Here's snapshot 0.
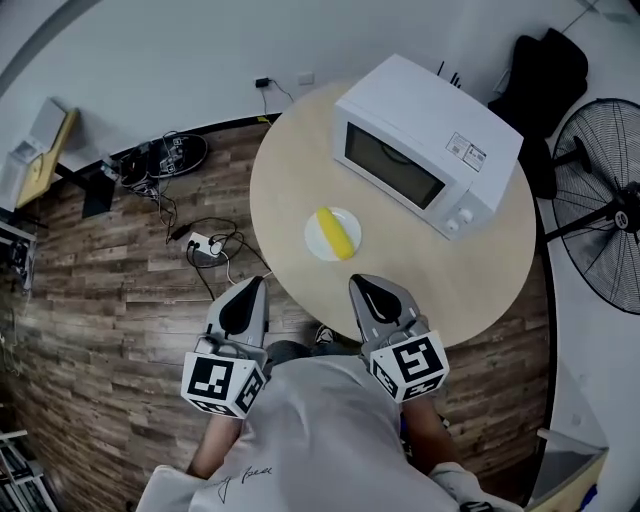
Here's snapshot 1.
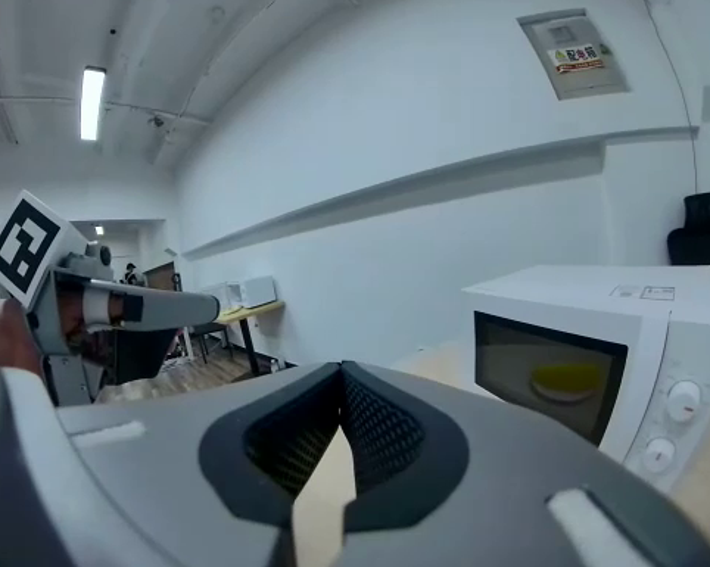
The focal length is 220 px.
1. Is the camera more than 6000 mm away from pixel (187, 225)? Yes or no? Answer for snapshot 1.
no
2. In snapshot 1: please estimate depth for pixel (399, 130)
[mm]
1028 mm
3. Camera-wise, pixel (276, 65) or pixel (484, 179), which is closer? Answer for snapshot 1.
pixel (484, 179)
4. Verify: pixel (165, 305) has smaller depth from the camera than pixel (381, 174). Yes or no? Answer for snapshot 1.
yes
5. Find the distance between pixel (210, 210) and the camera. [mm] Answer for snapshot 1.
2279 mm
